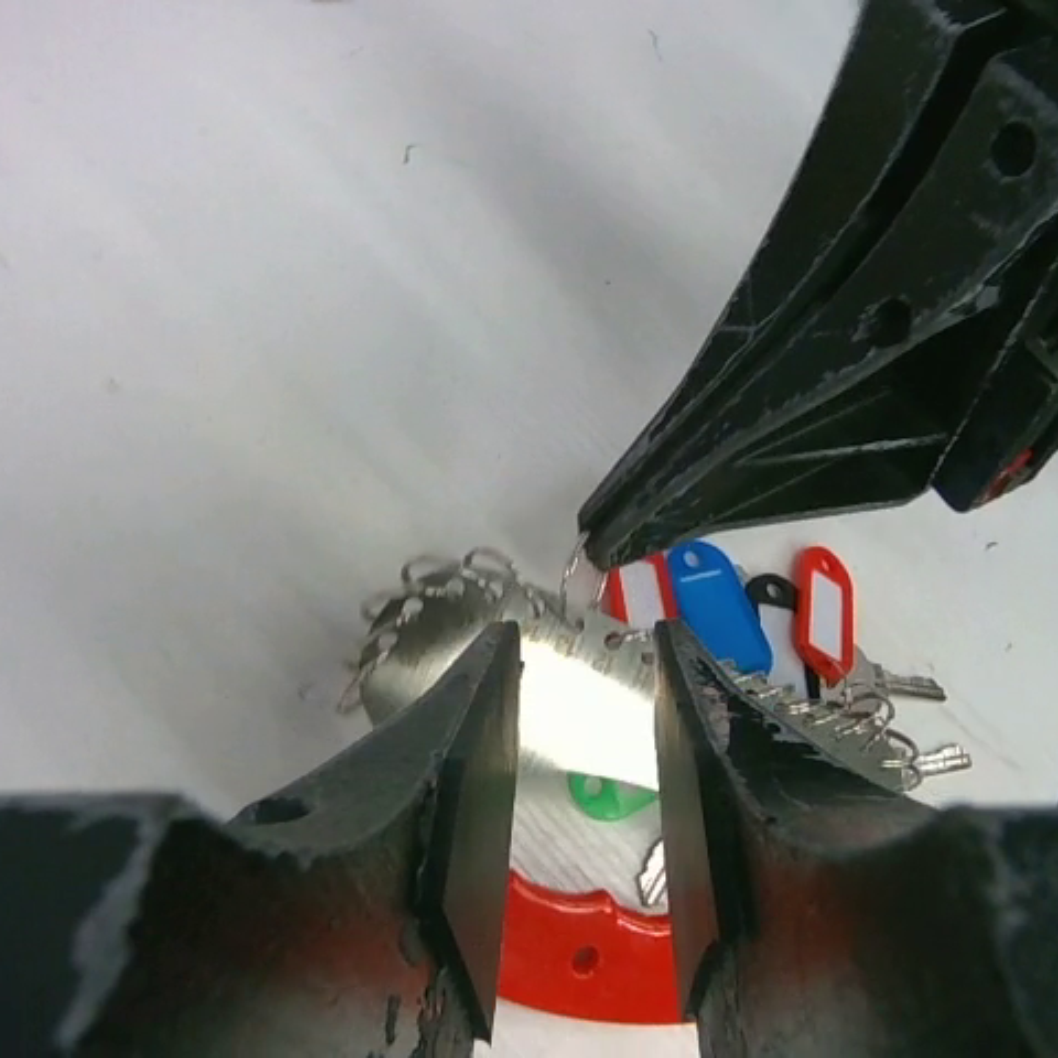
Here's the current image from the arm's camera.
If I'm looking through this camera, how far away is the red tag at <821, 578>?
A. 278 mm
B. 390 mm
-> A
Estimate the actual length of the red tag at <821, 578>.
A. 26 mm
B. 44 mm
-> B
